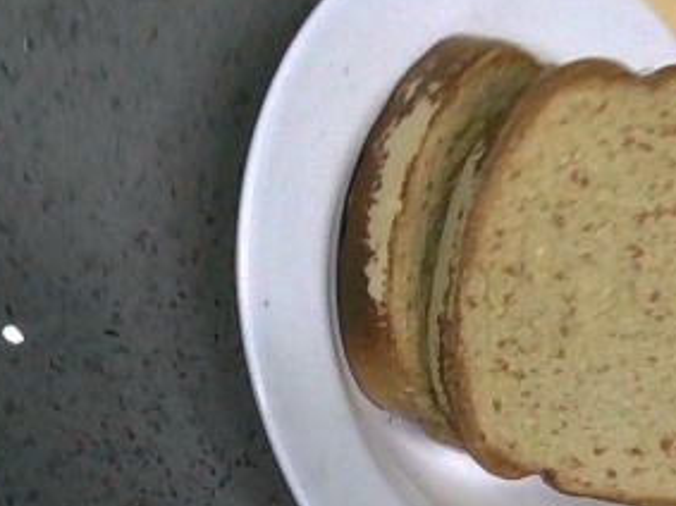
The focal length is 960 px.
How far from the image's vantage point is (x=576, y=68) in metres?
0.220

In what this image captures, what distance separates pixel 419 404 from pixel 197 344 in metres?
0.054

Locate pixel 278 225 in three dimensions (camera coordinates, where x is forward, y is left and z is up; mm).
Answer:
(207, 12, 5)

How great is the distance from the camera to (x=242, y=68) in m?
0.243

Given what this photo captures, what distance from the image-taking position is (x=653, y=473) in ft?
0.762

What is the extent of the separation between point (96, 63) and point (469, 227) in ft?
0.292

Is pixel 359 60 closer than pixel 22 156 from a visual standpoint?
No

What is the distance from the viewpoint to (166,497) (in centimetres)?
21.0

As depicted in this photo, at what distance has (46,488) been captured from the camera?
196 millimetres

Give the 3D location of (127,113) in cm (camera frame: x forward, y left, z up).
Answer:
(22.2, 4.6, 3.0)

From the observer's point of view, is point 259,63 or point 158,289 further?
point 259,63

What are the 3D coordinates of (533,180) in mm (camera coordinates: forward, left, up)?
(217, -45, 16)

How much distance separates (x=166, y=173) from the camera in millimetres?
225

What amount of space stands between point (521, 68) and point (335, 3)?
0.157 feet

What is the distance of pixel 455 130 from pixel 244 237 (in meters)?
0.062

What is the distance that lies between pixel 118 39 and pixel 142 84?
1.1 centimetres

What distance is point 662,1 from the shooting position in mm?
357

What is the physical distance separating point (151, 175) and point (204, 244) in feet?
0.063

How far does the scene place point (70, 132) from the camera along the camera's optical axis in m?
0.214

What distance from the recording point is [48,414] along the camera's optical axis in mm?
199
